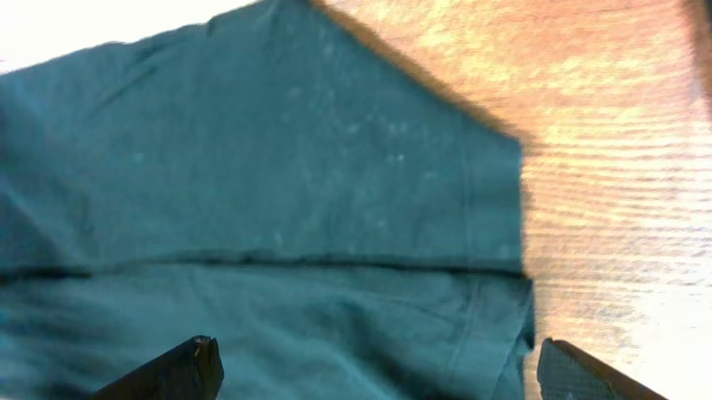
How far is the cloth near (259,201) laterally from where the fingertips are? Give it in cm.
left: 6.5
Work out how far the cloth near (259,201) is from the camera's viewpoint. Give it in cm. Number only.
20.6
